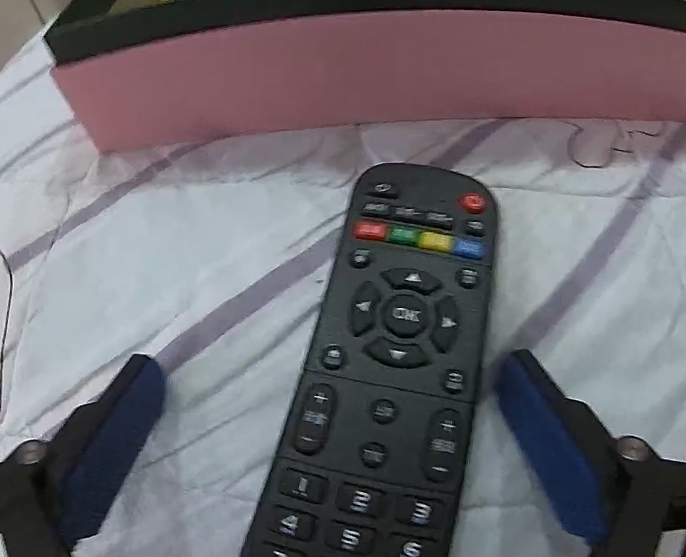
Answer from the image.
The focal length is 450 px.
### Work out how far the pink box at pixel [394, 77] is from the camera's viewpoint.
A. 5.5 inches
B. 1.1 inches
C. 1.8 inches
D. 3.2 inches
A

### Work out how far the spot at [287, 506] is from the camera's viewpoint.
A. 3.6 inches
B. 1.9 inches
A

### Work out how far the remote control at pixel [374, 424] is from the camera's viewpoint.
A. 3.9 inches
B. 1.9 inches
A

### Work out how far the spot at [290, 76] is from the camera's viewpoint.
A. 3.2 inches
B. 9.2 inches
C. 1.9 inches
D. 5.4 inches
D

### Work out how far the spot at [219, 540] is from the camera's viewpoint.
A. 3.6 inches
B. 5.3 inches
A

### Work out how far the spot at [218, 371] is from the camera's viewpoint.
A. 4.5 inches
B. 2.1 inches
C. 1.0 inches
A

